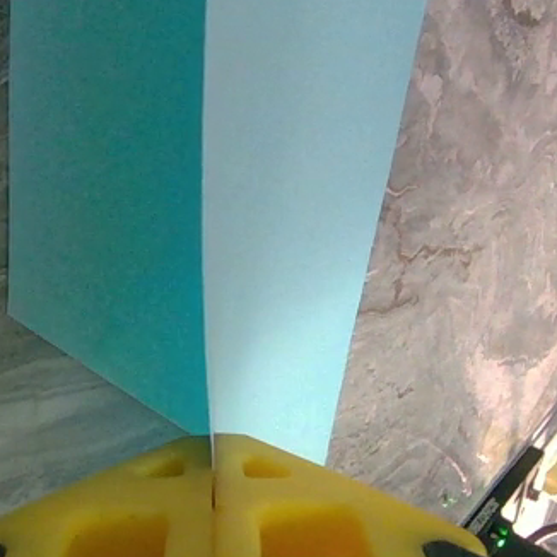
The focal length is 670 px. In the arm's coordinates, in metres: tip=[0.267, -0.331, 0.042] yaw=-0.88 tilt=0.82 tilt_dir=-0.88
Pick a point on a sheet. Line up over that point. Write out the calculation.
Sheet: pixel (226, 118)
Going straight down, the gripper lands at: (87, 386)
Gap right in the picture: about 0.007 m
Gap up in the picture: about 0.048 m
Picture right, in the arm's axes = (cos(yaw), sin(yaw)) = (cos(-0.88), sin(-0.88)) = (0.637, -0.771)
Picture up, in the arm's axes = (-sin(yaw), cos(yaw)) = (0.771, 0.637)
Move = gap right * picture right + gap up * picture up = 0.007 * (0.637, -0.771) + 0.048 * (0.771, 0.637) = (0.041, 0.025) m
Goal = tip + move = (0.267, -0.331) + (0.041, 0.025) = (0.308, -0.306) m
Length of the move = sqrt(0.041^2 + 0.025^2) = 0.048 m
Already lined up (within 0.02 m)? 0.048 >= 0.02, so no
